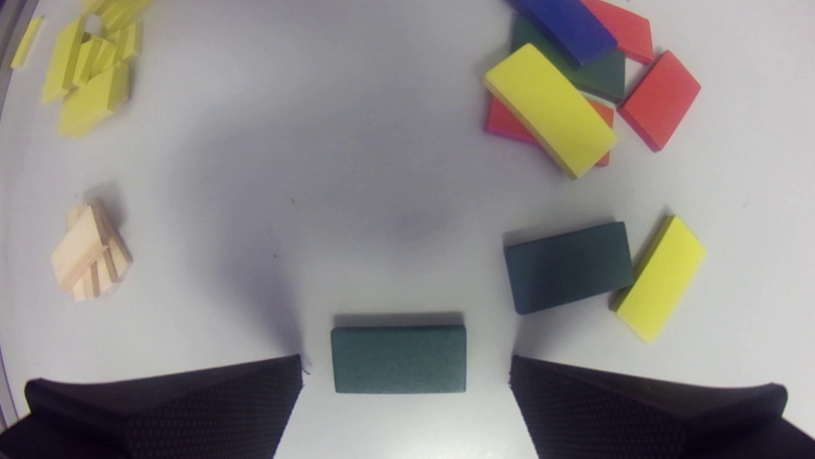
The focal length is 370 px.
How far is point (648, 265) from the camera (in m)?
0.106
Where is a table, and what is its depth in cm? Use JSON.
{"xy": [361, 159], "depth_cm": 11.3}
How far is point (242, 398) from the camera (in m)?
0.074
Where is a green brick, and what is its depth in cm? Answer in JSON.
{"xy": [399, 359], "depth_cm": 11.1}
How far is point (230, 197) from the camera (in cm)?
11.6
